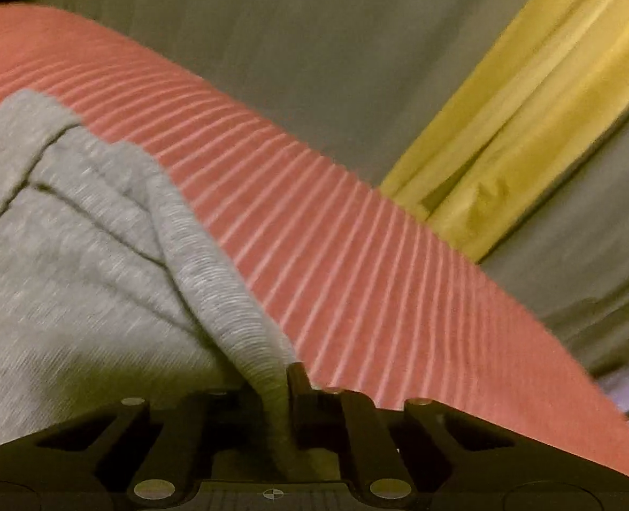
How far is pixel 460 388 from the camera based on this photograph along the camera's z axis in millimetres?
229

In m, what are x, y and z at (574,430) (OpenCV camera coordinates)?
(0.228, 0.143, 0.263)

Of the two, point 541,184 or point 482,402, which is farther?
point 541,184

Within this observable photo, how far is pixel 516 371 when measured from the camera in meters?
0.27

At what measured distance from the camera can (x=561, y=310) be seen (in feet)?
3.68

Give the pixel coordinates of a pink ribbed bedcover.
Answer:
(324, 222)

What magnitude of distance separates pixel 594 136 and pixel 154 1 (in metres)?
1.24

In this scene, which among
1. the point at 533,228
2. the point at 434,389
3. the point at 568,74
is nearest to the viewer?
the point at 434,389

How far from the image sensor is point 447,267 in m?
0.29

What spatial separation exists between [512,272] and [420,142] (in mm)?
507

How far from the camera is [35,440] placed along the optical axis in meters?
0.06

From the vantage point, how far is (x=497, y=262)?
1.13 meters

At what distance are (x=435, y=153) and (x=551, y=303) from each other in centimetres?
64.8

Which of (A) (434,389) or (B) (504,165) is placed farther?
(B) (504,165)

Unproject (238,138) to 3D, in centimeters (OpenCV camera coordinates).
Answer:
(-5.1, -8.0, 26.1)

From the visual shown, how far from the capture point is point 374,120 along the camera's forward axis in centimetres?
98.5

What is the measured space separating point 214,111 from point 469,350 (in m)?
0.24

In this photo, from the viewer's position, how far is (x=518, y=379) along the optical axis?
0.26 m
